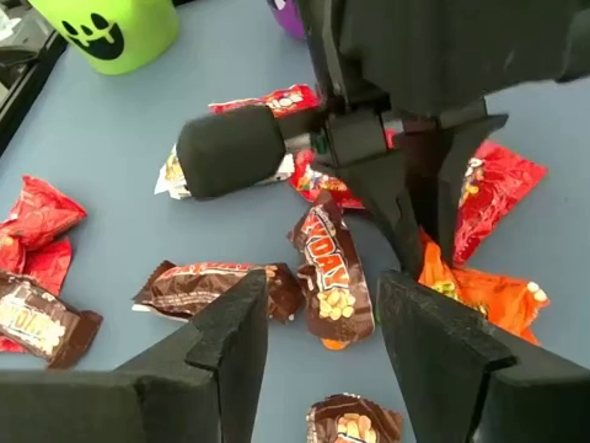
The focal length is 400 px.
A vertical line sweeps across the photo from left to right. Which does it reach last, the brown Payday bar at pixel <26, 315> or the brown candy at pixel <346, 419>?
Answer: the brown candy
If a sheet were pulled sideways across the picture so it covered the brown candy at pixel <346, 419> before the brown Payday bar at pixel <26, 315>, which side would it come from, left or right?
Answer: right
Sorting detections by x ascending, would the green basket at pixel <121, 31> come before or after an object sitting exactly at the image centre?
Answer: before
